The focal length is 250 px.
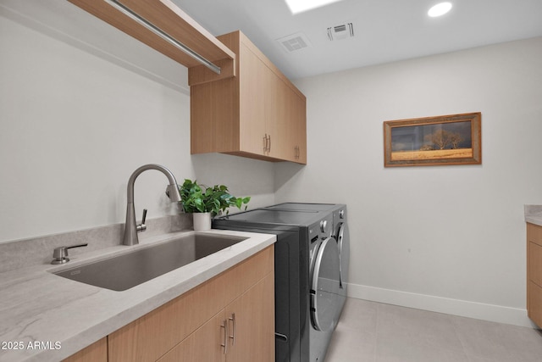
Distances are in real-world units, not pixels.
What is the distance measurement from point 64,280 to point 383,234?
2594 millimetres

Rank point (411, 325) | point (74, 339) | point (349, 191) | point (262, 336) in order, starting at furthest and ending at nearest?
point (349, 191), point (411, 325), point (262, 336), point (74, 339)

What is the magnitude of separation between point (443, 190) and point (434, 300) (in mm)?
1065

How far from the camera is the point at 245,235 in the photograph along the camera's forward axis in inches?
58.1

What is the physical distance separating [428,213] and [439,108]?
1.01 metres

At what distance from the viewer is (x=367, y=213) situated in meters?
2.68

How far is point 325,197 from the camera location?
2863mm

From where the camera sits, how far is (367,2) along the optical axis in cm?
170

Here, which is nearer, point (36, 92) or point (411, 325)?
point (36, 92)

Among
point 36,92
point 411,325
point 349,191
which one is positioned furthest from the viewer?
point 349,191

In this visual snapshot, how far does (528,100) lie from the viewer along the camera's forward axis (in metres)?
2.17

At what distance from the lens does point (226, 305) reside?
1.02 m

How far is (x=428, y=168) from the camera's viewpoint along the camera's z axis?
8.07ft

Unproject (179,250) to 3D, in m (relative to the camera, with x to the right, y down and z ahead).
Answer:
(-0.54, 0.41, 1.49)

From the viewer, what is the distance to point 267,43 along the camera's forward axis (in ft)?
7.19

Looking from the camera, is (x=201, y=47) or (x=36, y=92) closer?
(x=36, y=92)

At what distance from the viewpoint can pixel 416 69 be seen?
250cm

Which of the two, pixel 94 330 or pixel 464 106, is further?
pixel 464 106

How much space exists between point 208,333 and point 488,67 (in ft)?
9.97

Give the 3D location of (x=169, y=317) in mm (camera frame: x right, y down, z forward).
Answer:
(-304, 410, 754)

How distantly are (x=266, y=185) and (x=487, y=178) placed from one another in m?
2.12

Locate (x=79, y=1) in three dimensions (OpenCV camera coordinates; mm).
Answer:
(-839, -785, 1097)

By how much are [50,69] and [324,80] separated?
97.3 inches
